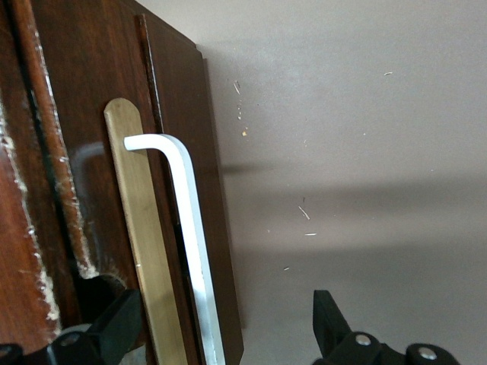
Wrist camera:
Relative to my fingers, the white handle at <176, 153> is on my left.
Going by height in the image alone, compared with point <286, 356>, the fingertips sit higher.
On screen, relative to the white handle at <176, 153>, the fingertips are lower.
